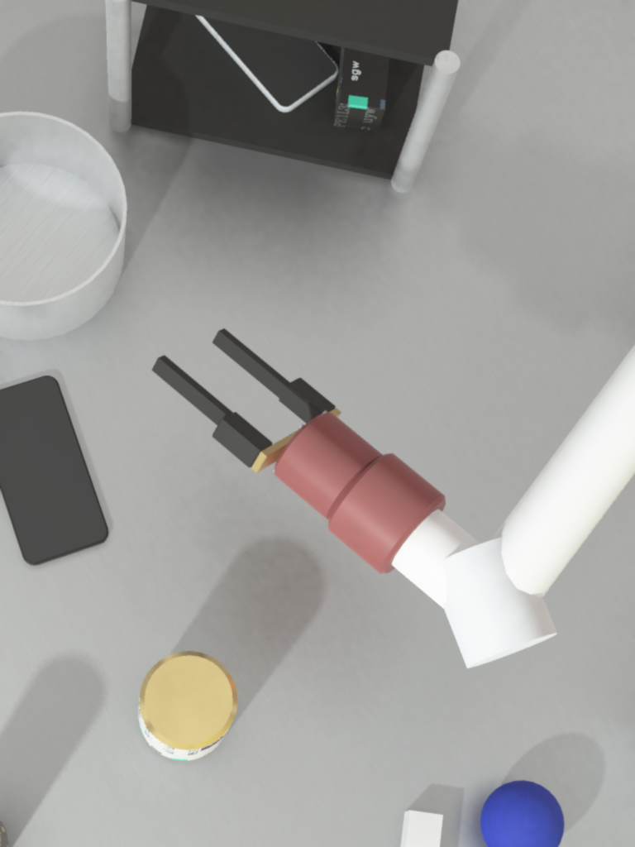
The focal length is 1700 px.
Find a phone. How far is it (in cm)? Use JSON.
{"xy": [45, 475], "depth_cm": 140.8}
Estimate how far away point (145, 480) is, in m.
1.424
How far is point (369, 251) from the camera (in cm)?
150.2
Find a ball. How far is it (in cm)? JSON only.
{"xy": [522, 816], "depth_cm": 131.7}
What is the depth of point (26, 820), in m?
1.341
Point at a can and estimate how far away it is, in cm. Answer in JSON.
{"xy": [187, 705], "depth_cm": 126.9}
